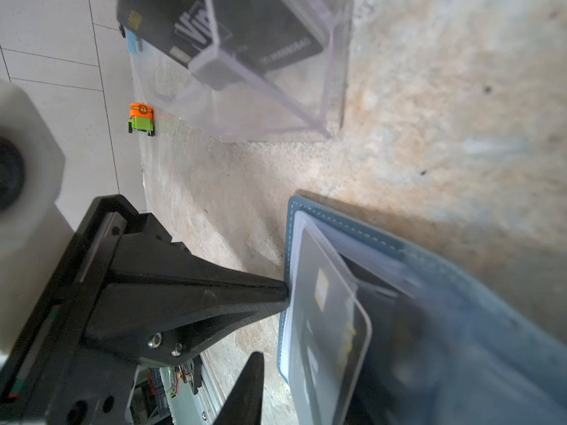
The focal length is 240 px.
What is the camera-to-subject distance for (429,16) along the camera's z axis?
0.063m

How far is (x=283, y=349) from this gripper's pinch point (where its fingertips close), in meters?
0.045

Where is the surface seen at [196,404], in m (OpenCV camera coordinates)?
(-0.134, 0.278, 0.353)

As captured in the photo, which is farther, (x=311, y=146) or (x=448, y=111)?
(x=311, y=146)

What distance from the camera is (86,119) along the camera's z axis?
18.96 inches

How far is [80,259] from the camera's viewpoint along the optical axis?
0.370 ft

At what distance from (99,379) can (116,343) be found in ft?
0.058

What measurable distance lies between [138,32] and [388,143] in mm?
123

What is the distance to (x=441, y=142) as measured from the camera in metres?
0.063

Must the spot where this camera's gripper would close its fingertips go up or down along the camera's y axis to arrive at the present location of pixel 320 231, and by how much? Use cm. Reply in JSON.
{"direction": "up", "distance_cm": 4.9}

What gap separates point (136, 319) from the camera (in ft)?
0.301

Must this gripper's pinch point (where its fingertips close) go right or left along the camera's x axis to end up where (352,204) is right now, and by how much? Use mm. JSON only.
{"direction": "right", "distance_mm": 25}

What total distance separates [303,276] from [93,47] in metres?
0.578

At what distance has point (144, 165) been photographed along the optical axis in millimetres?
476

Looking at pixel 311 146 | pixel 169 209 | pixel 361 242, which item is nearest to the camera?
pixel 361 242

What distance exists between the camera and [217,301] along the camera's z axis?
4.06 inches

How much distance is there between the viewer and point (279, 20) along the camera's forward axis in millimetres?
77

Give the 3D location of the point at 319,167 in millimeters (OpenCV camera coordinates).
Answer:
(15, -17, 99)

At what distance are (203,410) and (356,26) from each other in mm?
415

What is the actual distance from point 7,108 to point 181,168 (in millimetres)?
215

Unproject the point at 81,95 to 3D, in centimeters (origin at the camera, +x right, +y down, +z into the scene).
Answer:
(-37.4, -20.3, 46.6)

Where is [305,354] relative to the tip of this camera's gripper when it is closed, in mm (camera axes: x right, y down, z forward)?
(9, -1, 7)

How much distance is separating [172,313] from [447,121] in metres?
0.111

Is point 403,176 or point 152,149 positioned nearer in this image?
point 403,176

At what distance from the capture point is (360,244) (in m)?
0.080

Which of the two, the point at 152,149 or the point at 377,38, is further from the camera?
the point at 152,149

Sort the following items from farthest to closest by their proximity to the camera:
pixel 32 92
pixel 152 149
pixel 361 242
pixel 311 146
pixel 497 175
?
pixel 32 92 → pixel 152 149 → pixel 311 146 → pixel 361 242 → pixel 497 175
